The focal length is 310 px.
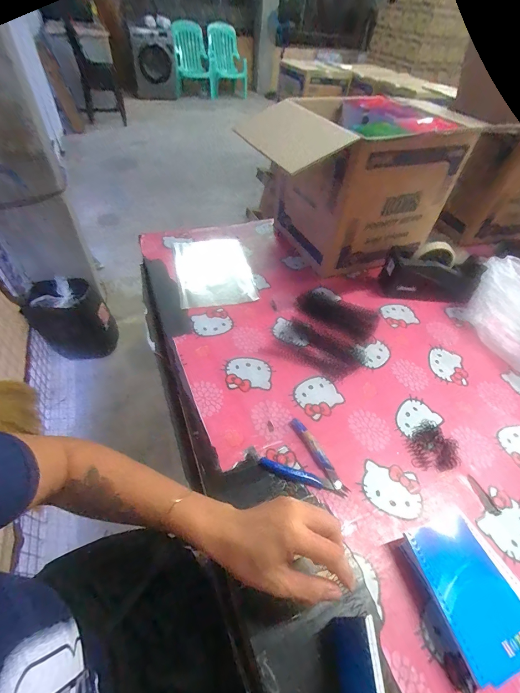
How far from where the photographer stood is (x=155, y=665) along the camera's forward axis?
384mm

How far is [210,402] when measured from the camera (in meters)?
0.516

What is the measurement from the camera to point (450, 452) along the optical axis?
1.596 feet

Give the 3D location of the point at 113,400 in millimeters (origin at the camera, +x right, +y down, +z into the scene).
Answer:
(-699, 259, 1496)

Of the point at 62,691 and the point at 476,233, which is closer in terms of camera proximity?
the point at 62,691

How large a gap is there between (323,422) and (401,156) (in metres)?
0.524

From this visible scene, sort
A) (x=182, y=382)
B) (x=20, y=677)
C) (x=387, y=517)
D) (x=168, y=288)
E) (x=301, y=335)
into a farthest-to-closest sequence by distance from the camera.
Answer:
(x=168, y=288) > (x=301, y=335) > (x=182, y=382) > (x=387, y=517) > (x=20, y=677)

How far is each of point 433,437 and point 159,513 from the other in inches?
16.64

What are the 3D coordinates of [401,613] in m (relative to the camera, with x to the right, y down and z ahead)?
(0.160, 0.304, 0.355)

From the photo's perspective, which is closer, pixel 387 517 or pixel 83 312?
pixel 387 517

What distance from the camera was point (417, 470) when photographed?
466 millimetres

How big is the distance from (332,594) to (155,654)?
26.5 cm

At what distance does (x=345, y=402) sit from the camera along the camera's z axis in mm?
545

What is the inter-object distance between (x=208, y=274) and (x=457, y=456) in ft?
2.077

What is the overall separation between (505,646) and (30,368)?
1.687m

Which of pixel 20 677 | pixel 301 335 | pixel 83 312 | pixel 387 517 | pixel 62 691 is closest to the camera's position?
pixel 20 677

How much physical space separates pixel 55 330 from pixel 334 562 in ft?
5.630

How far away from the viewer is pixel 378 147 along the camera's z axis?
1.871 feet

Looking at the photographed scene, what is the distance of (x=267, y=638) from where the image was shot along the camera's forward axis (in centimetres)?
33.6

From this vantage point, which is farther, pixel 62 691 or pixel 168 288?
pixel 168 288

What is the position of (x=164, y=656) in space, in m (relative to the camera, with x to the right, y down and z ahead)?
(-0.119, 0.386, 0.390)

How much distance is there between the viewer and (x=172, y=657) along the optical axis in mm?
392

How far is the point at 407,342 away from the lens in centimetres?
65.6
